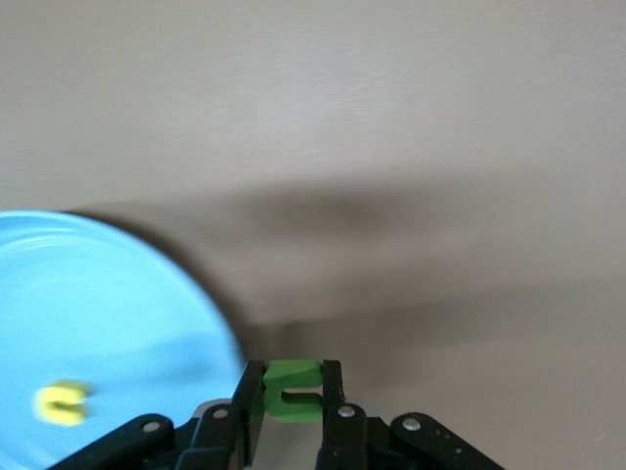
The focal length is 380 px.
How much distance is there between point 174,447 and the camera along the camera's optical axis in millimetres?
108

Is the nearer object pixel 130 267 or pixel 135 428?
pixel 135 428

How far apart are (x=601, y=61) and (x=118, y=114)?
9.22 inches

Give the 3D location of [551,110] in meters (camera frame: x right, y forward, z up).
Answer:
(0.115, 0.184, 0.063)

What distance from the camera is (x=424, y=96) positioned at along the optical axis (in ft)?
0.601

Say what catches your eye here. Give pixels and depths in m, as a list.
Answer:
- yellow letter (61, 404): 0.212 m

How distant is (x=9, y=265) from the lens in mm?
195

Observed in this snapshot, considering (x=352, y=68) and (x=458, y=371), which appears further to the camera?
(x=458, y=371)

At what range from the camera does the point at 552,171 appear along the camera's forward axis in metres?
0.190

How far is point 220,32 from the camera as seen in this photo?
178 mm

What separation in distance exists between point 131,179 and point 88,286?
0.062 meters

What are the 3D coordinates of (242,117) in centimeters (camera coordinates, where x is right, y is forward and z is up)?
(-3.6, 18.6, 6.0)

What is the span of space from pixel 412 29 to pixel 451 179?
74mm

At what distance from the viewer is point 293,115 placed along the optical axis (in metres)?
0.186

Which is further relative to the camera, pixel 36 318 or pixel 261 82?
pixel 36 318

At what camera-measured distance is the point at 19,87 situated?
18.4 cm

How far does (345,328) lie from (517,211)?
4.31 inches

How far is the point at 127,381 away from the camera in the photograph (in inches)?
8.27
